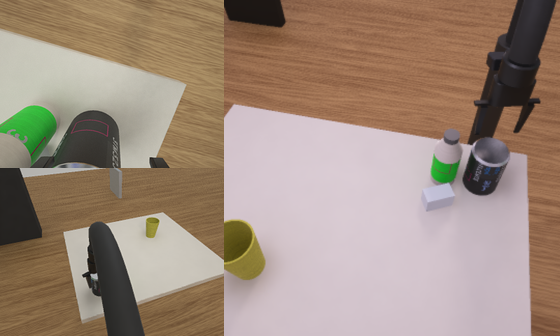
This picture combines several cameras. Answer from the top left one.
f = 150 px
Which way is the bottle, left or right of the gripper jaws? left
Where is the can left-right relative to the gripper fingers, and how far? left 1.4 cm
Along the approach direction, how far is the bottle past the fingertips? 3.9 cm
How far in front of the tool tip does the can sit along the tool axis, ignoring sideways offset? 3.0 cm
